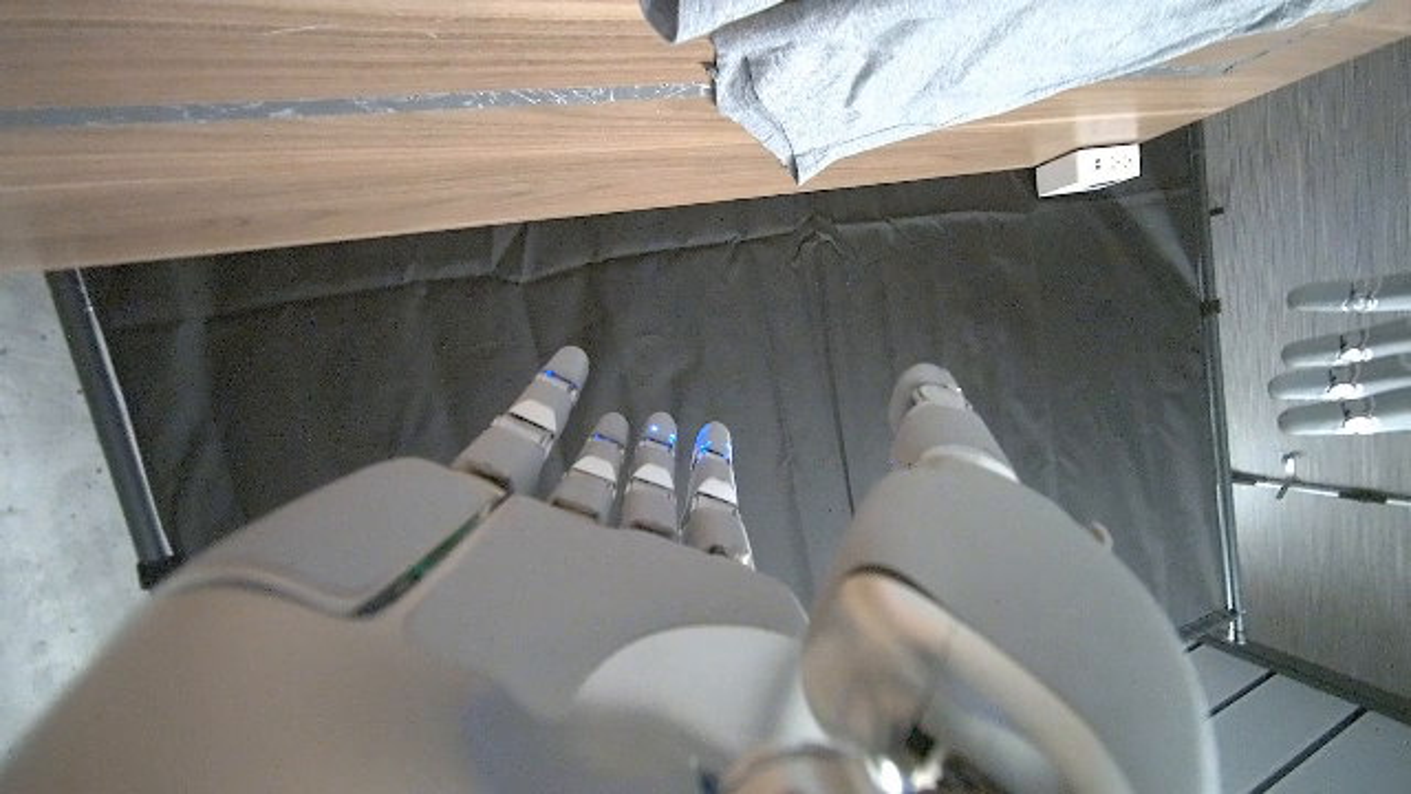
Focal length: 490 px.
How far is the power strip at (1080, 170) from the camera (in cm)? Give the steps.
Actual span: about 15.3 cm
Edge pixels: (1037, 176), (1138, 162)
Span in pixels = sqrt((1138 - 1037)^2 + (176 - 162)^2) = 102 px
Depth = focal length * actual span / span in pixels = 490 * 15.3 / 102 = 73.5 cm
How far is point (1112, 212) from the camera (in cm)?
84.3
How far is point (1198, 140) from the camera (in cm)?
84.9
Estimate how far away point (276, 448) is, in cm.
52.3
